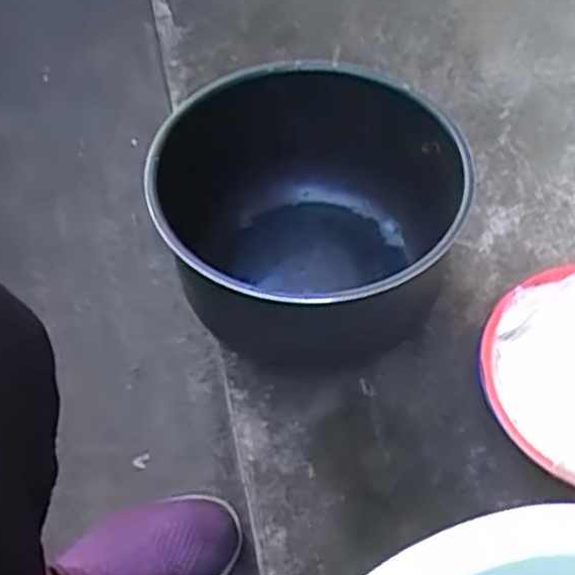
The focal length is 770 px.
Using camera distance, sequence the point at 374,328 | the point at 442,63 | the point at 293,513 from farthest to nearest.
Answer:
the point at 442,63
the point at 374,328
the point at 293,513

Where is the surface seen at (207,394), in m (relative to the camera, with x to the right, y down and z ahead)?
(-0.081, 0.109, 0.781)

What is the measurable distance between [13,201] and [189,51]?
12.82 inches

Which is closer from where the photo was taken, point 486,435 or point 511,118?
point 486,435

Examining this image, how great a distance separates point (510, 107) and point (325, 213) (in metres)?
0.262

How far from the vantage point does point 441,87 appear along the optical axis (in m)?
0.846

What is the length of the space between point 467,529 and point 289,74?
1.318ft

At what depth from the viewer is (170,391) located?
0.780 m

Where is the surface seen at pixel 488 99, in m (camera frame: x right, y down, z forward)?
(0.219, -0.204, 0.836)

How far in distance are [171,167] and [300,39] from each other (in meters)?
0.351

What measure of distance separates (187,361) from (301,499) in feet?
0.914

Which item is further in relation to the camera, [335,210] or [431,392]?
[335,210]

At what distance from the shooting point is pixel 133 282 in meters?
0.861

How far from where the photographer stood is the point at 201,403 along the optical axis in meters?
0.774

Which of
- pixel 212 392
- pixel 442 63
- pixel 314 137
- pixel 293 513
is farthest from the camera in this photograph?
pixel 442 63

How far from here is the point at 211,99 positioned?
2.022 ft

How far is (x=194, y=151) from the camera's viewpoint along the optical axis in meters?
0.672

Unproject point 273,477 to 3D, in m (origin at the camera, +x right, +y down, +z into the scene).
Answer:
(-0.010, 0.143, 0.573)

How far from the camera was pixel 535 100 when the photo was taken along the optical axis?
0.830m

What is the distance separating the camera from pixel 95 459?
2.401 ft

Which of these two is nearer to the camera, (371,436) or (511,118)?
(371,436)

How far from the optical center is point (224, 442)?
742 millimetres

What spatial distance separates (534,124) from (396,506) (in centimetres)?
45.2
